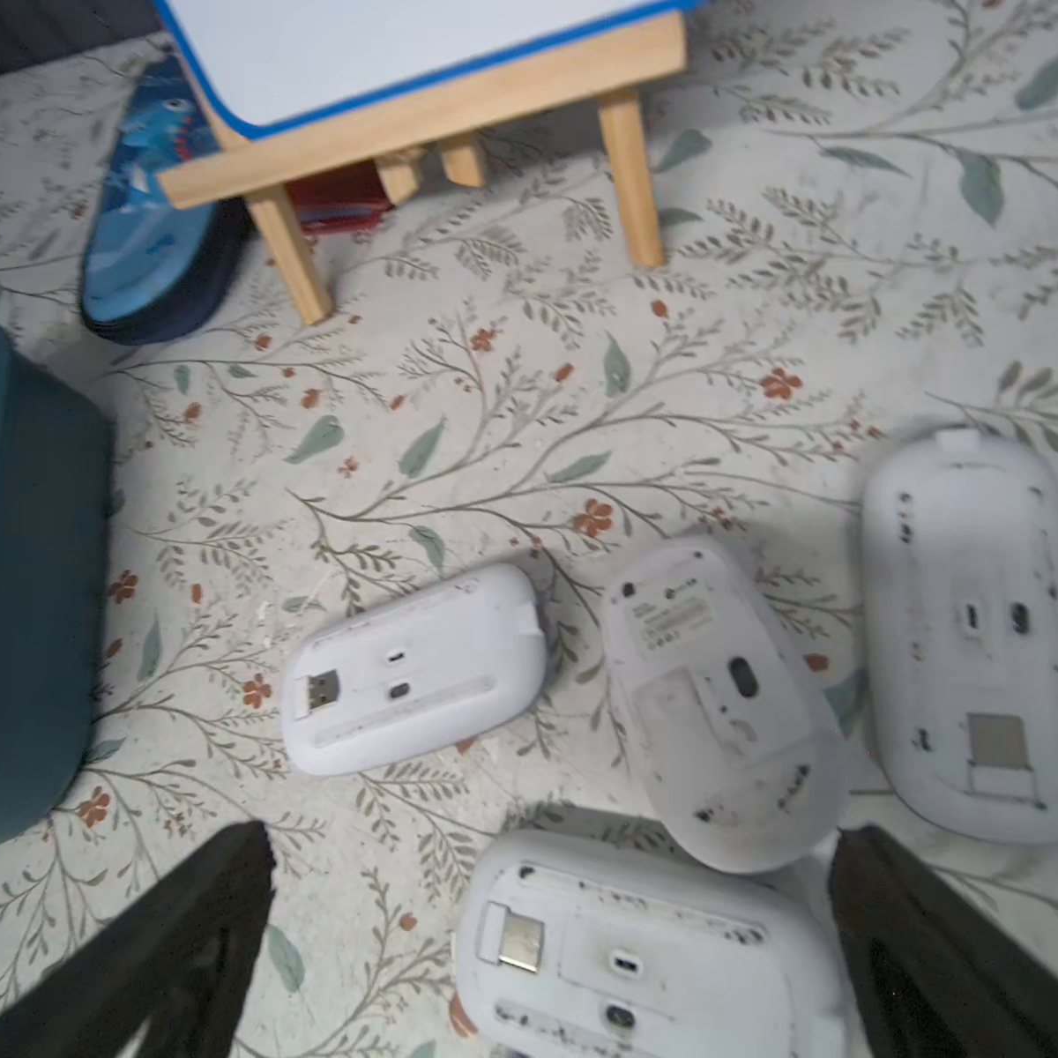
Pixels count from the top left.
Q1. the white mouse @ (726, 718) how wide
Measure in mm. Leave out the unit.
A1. 58

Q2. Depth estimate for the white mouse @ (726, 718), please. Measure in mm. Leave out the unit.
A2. 176

